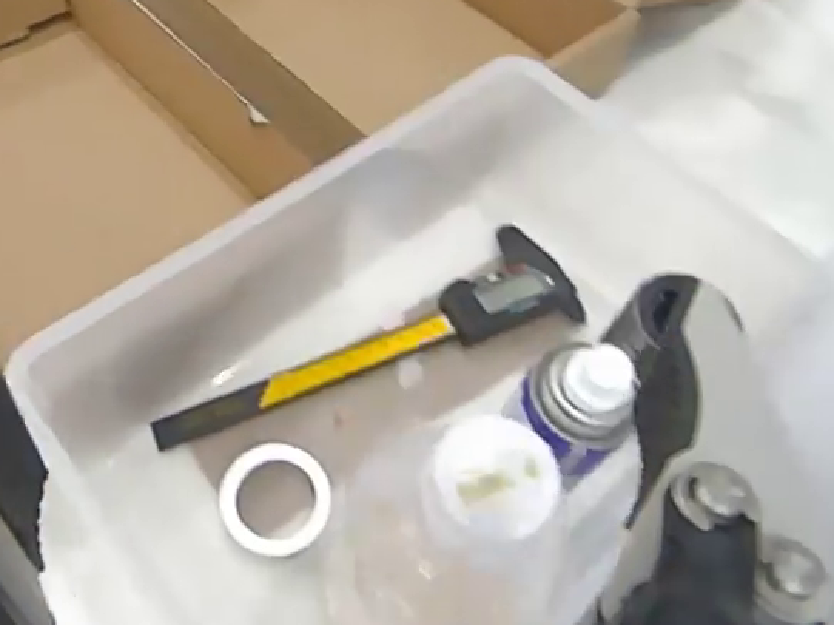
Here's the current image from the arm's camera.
in this photo, which way does the spray can located at [575, 395] have to slide to end up at the bottle located at [446, 548]: right or left?
A. left
B. right
A.
To be placed on the spray can located at [575, 395], does the bottle located at [446, 548] have to go down or up in the frame?
A. down
B. up
B.
Would getting the bottle located at [446, 548] to the spray can located at [575, 395] involve moving it closer to the camera or farther from the camera?
A. farther
B. closer
A.
In camera depth, does carrying the white cap located at [494, 474] to the spray can located at [575, 395] take it farther from the lens or closer to the lens?
A. farther
B. closer
A.
